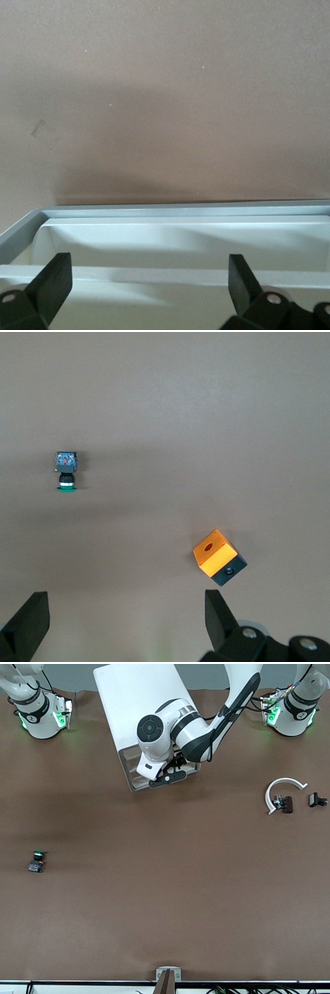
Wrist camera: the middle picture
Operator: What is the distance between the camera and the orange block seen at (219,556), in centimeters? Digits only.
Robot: 50.7
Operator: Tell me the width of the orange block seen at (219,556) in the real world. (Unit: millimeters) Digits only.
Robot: 93
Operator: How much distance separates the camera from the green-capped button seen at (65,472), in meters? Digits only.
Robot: 0.513
